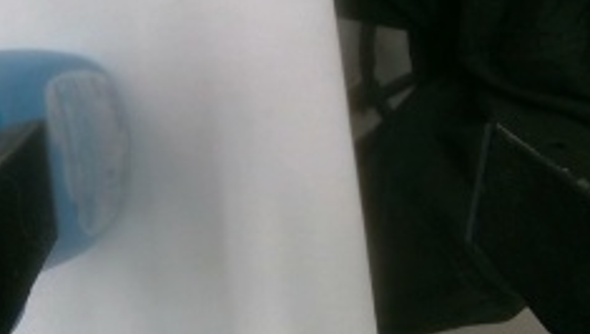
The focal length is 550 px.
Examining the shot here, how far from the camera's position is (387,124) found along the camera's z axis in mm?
451

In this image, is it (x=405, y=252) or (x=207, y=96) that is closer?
(x=207, y=96)

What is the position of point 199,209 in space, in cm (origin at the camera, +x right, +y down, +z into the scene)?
(-5.1, 2.3, 28.8)

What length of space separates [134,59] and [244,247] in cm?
11.5

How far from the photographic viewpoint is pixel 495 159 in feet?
0.335

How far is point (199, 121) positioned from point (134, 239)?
0.239 ft

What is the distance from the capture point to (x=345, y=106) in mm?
291

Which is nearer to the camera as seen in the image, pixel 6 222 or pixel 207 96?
pixel 6 222

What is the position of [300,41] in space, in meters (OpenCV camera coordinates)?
(0.002, -0.065, 0.281)

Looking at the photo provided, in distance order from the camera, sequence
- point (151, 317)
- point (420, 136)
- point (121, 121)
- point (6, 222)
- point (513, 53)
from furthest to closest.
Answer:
point (420, 136) → point (513, 53) → point (151, 317) → point (121, 121) → point (6, 222)

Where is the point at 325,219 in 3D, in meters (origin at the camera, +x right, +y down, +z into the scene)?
(0.015, 0.028, 0.298)

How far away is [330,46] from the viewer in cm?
28.4

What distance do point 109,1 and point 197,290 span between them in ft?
0.525

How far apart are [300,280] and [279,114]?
0.295 ft

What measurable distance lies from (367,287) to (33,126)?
243mm

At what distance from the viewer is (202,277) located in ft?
0.965

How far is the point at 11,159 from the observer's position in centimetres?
8.0

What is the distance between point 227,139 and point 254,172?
0.074 feet

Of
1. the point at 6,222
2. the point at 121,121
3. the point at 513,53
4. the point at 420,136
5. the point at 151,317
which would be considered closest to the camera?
the point at 6,222

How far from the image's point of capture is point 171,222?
0.942 feet

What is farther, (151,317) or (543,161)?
(151,317)

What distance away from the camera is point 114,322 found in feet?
0.958

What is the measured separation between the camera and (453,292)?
17.32 inches
